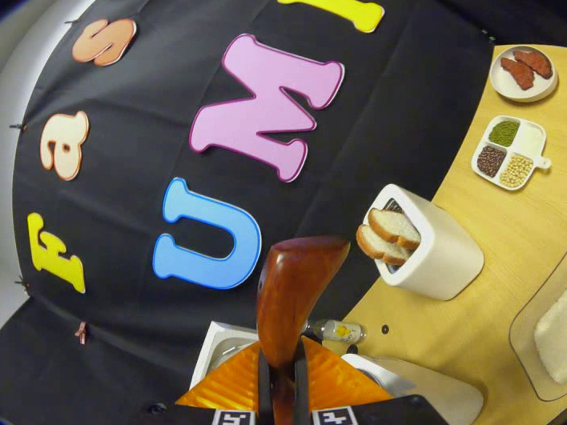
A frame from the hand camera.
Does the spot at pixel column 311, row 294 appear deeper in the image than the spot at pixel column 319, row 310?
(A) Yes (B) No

B

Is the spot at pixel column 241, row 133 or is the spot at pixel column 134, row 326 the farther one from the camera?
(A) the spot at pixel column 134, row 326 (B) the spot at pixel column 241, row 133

A

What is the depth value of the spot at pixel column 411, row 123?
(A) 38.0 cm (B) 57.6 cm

B

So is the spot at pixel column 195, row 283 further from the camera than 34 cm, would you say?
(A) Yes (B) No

A

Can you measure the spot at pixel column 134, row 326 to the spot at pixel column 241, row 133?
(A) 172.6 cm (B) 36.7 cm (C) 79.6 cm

C

